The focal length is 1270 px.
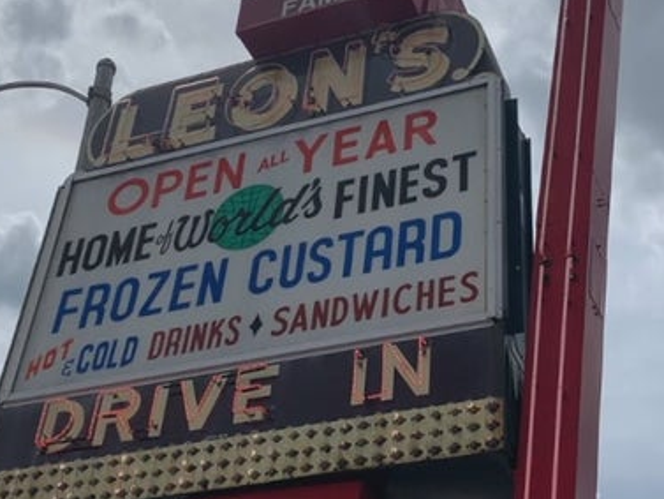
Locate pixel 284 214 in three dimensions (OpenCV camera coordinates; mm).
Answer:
(-480, -356, 12840)

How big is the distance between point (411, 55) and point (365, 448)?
5.16 metres

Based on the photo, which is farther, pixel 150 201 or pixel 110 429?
pixel 150 201

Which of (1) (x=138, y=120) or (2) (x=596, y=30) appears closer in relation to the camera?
(2) (x=596, y=30)

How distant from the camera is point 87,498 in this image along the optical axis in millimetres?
11190

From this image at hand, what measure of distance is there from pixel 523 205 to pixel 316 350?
7.80ft

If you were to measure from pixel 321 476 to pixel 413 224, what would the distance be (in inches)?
107

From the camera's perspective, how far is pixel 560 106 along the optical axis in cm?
1190

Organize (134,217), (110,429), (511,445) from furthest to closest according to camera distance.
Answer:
1. (134,217)
2. (110,429)
3. (511,445)

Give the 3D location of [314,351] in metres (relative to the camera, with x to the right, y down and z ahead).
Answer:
(-0.15, 0.90, 11.25)

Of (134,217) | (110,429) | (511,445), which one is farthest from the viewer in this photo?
(134,217)

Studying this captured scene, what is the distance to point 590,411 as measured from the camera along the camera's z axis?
1001cm

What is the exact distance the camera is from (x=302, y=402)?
428 inches

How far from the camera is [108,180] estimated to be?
14.6 meters

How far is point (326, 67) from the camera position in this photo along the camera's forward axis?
14.4 m

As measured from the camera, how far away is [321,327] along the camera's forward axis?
37.5 ft

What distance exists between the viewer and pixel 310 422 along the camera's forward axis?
35.0 ft

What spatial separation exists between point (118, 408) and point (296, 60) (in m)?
4.96

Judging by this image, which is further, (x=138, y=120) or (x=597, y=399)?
(x=138, y=120)

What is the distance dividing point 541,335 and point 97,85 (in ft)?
20.6

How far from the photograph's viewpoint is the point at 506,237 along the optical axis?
11.2m

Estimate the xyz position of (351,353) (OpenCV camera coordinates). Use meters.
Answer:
(0.17, 0.90, 11.01)

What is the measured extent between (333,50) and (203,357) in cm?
444
